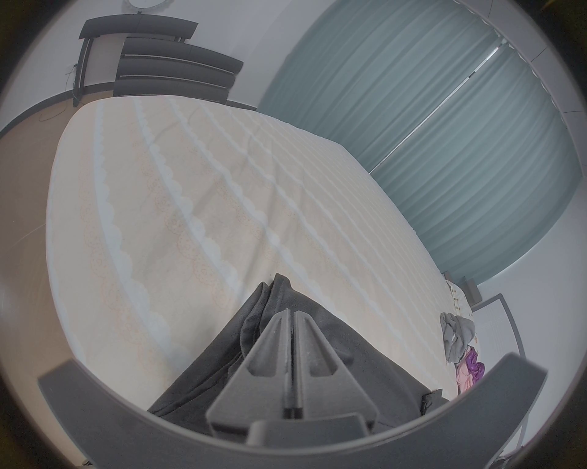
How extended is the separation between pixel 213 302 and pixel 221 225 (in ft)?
0.270

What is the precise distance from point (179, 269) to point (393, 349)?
335mm

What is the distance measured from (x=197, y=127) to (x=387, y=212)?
0.819 metres

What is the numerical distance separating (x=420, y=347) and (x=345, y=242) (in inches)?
12.67

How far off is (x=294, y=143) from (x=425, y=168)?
1357mm

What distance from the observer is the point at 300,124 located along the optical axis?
1.669 m

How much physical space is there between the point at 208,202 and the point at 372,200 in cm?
65.7

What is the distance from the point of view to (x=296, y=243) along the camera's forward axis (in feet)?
0.722

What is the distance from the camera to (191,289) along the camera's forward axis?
11.7 cm

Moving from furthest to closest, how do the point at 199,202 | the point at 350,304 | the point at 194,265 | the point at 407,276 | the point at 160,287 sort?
the point at 407,276 > the point at 350,304 > the point at 199,202 > the point at 194,265 > the point at 160,287

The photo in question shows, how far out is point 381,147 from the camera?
4.122 feet

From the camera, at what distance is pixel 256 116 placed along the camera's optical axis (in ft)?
1.456

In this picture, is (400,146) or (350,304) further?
(400,146)

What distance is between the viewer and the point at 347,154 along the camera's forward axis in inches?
41.10

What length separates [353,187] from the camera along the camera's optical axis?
565 mm

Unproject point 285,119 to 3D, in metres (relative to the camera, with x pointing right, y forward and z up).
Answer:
(-0.097, 1.753, 1.475)

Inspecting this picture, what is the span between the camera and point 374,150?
1304 millimetres

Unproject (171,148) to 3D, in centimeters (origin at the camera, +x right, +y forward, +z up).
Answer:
(-17.5, 17.6, 12.4)

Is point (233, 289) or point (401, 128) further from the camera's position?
point (401, 128)

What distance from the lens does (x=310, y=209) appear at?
0.291 m

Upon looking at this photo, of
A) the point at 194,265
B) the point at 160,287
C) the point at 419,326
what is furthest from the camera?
the point at 419,326

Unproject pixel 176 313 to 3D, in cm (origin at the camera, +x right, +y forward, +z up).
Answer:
(-9.1, 10.0, -6.2)

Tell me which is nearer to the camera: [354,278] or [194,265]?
[194,265]
